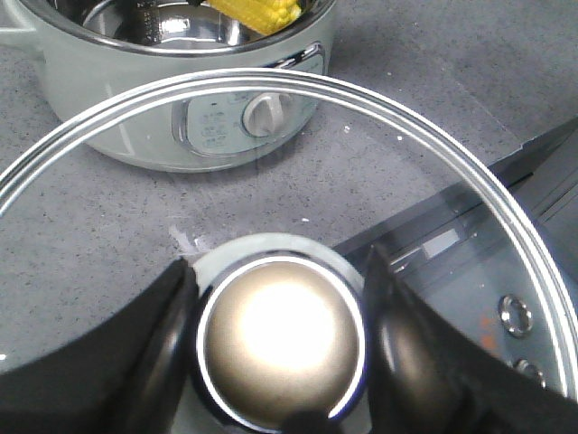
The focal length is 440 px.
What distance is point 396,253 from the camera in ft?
1.237

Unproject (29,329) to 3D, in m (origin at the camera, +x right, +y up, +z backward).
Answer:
(-0.173, -0.088, -0.297)

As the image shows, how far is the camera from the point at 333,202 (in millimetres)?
380

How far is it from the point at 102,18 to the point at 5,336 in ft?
0.897

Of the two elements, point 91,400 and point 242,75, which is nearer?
point 91,400

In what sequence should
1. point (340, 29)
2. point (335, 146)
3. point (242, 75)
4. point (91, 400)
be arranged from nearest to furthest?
1. point (91, 400)
2. point (242, 75)
3. point (335, 146)
4. point (340, 29)

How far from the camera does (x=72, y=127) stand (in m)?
0.173

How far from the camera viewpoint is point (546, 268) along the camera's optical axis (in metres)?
0.175

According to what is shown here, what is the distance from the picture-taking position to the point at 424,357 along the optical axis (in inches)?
3.27

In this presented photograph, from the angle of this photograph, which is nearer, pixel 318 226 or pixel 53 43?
pixel 53 43

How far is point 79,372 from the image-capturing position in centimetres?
6.8

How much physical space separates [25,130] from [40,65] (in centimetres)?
10.2

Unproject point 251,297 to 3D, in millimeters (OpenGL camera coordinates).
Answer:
(-9, -24, -108)

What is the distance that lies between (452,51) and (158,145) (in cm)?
36.7

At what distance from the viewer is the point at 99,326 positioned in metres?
0.083

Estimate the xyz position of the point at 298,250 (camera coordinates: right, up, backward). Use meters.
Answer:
(0.002, -0.014, -0.117)

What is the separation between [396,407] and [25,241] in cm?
32.4

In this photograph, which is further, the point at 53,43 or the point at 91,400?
the point at 53,43

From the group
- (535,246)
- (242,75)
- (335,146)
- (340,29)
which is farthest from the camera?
(340,29)

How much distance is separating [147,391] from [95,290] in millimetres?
263

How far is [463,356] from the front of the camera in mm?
78

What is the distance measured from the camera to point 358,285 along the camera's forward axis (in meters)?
0.120

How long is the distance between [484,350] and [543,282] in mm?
112
